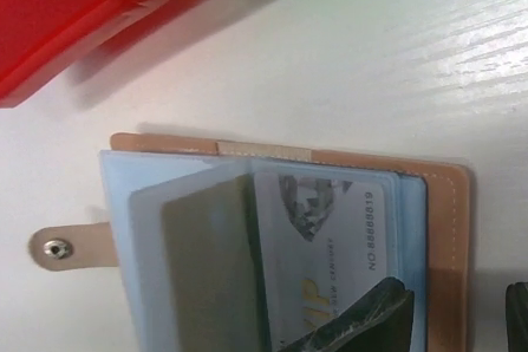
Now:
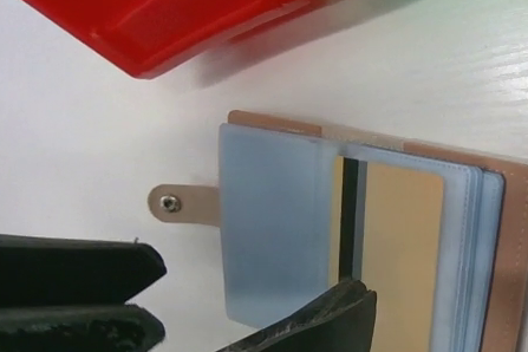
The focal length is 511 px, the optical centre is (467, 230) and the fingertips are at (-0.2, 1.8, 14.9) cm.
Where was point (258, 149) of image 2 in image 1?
[149, 175]
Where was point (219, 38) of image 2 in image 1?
[76, 51]
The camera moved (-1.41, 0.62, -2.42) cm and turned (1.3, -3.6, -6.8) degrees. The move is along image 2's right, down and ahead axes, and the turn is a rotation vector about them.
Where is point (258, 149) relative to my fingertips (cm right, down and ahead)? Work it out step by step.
Match in image 1: (149, 175)
Lens distortion: small
Corrected for the turn = (149, 175) rotated by (-1.3, 3.6, 6.8) degrees = (200, 154)
Disparity in x = 200 − 258 = -58 px
Pixels from centre = 200 − 467 = -267 px
Depth = (focal length × move right − pixels from centre × move ahead) / disparity = (511 × (-1.41) − (-267) × (-2.42)) / (-58) = (-720.51 − 646.14) / (-58) = -1366.65 / (-58) = 23.6 cm
Right of the camera = (x − centre x) × depth / focal length = (258 − 467) × 23.6 / 511 = -9.7 cm
Down from the camera = (y − centre y) × depth / focal length = (149 − 230) × 23.6 / 511 = -3.7 cm
From the fingertips = (right, down, depth) − fingertips = (-9.7, -3.7, 23.6) − (-0.2, 1.8, 14.9) = (-9.5, -5.5, 8.7) cm
Is that point where the fingertips would close? no
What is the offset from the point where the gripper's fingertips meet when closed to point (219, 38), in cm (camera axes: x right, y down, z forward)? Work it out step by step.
Match in image 1: (76, 51)
Lens distortion: small
Corrected for the turn = (76, 51) rotated by (-1.3, 3.6, 6.8) degrees = (149, 30)
Disparity in x = 149 − 219 = -70 px
Pixels from centre = 149 − 467 = -318 px
Depth = (focal length × move right − pixels from centre × move ahead) / disparity = (511 × (-1.41) − (-318) × (-2.42)) / (-70) = (-720.51 − 769.56) / (-70) = -1490.07 / (-70) = 21.3 cm
Right of the camera ≈ -10.5 cm
Down from the camera ≈ -8.1 cm
From the fingertips = (right, down, depth) − fingertips = (-10.5, -8.1, 21.3) − (-0.2, 1.8, 14.9) = (-10.3, -9.9, 6.4) cm
Is that point where the fingertips would close? no
